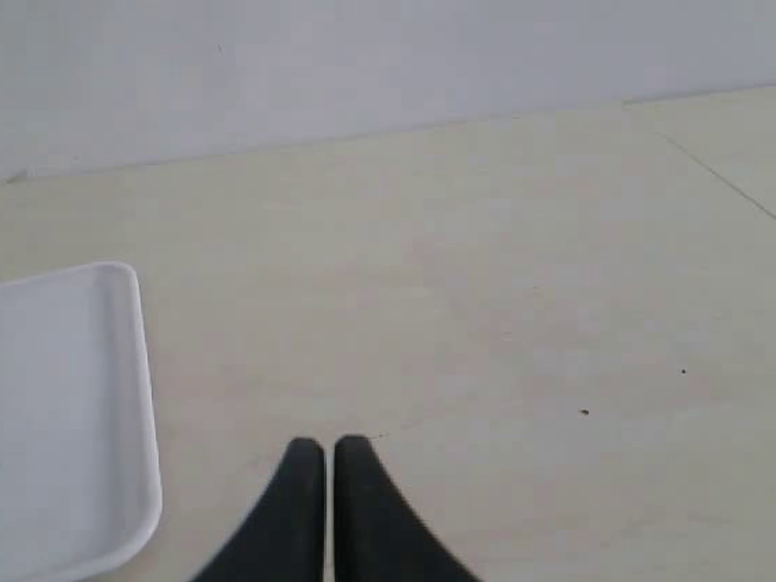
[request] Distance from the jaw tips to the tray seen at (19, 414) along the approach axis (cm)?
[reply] 23.3 centimeters.
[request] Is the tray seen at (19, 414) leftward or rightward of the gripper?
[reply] Left.
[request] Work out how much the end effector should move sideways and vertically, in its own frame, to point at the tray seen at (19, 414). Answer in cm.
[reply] 17.0 centimeters to the left, 11.7 centimeters down.
